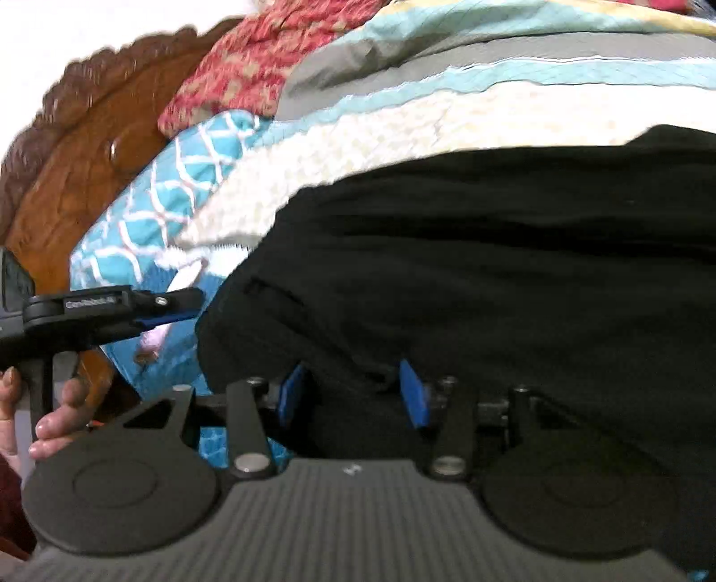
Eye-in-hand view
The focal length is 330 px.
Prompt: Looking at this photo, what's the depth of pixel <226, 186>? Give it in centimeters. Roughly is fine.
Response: 63 centimeters

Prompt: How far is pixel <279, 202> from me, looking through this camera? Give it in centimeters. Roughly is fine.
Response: 42 centimeters

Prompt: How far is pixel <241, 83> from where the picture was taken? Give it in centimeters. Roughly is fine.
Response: 75 centimeters

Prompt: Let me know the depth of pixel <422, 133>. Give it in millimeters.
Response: 333 millimeters

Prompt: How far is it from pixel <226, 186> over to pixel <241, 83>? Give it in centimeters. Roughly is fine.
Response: 37 centimeters

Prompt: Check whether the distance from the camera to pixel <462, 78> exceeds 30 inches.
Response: No

